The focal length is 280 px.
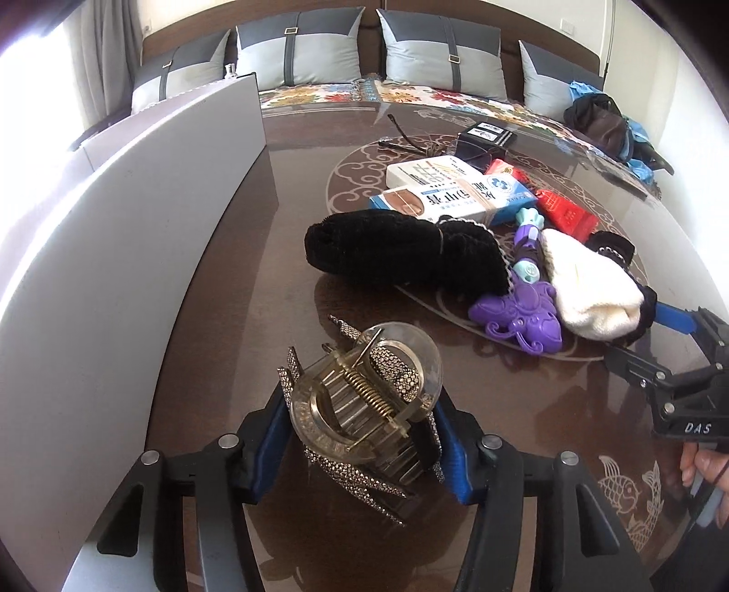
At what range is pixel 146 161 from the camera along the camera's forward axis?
9.6cm

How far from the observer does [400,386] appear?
3.42 inches

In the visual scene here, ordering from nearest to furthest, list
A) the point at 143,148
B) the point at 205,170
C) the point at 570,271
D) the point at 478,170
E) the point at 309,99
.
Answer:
the point at 143,148, the point at 570,271, the point at 205,170, the point at 478,170, the point at 309,99

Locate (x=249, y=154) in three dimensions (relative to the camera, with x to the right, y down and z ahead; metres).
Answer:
(-0.112, -0.166, 0.239)

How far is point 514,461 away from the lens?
62mm

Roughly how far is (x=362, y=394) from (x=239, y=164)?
0.792 ft

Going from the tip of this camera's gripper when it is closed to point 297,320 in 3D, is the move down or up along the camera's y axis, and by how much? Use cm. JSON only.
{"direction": "up", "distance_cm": 3.2}

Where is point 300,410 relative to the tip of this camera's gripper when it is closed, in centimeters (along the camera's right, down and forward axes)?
(-1.9, -0.4, -4.5)

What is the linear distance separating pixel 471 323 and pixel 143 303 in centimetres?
17.6

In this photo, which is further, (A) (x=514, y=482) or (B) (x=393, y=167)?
(B) (x=393, y=167)

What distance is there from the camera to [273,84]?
0.806 metres

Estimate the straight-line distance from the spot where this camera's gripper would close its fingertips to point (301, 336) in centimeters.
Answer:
4.0

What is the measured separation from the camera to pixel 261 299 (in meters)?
0.158

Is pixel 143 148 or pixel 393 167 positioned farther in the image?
pixel 393 167

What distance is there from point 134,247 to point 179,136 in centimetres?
7.9

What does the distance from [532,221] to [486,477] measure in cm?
19.3

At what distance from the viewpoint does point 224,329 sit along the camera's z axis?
0.146 metres

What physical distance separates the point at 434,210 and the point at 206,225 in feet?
0.524

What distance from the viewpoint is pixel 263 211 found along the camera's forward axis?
0.207m

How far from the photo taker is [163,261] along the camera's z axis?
0.419 feet

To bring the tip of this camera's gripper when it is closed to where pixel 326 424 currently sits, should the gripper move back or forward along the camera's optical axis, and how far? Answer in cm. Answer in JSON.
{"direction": "back", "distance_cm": 4.9}

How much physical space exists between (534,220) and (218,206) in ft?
0.811

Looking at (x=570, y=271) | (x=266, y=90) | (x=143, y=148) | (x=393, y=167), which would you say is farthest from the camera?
(x=266, y=90)

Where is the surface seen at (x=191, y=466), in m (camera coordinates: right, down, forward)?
(-0.049, 0.045, 0.064)

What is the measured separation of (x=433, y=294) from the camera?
159 mm

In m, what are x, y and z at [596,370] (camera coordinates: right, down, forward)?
(0.153, 0.035, 0.130)

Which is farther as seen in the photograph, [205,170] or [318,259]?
[205,170]
